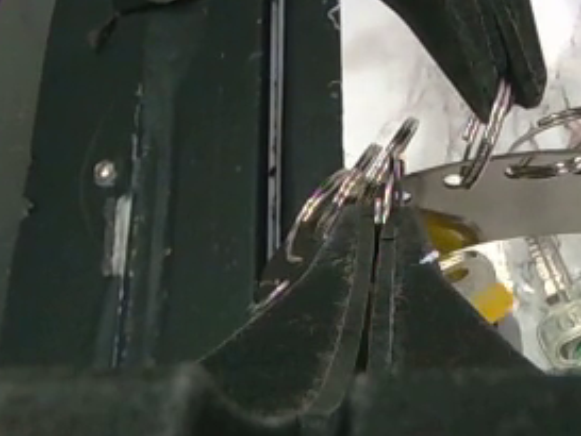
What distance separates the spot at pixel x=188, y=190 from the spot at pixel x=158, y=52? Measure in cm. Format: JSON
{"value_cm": 7.8}
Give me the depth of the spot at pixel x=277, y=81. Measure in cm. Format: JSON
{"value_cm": 36.6}
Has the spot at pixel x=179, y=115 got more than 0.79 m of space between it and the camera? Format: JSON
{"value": false}
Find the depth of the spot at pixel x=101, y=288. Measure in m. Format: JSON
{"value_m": 0.366}
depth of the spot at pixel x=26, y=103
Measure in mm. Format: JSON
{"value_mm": 432}
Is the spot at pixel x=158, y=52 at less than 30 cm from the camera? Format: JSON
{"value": false}
